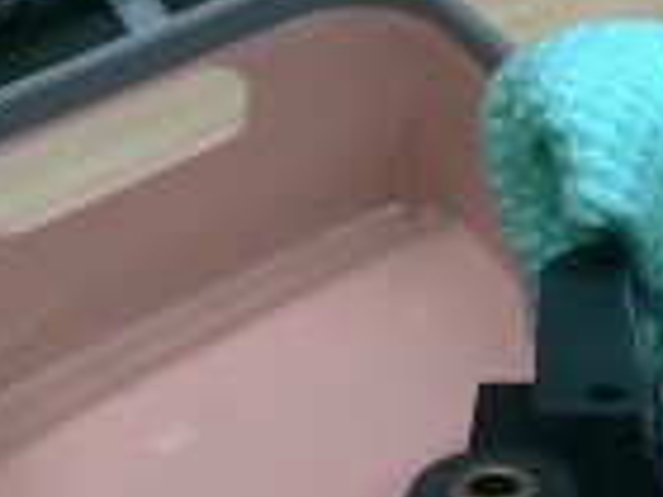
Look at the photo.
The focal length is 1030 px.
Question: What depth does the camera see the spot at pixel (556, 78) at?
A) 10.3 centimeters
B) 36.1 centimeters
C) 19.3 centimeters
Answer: A)

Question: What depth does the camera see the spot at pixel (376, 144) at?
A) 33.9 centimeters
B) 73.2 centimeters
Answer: A)

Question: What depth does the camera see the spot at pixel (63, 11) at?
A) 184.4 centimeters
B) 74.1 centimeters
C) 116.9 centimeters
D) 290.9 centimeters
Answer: A)

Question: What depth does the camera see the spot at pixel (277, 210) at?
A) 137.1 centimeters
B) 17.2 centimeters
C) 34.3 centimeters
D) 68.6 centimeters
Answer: C)

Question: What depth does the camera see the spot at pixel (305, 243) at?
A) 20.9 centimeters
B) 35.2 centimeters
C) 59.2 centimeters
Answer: B)

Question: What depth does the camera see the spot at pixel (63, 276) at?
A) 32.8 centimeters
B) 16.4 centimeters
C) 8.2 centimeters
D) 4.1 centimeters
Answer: A)

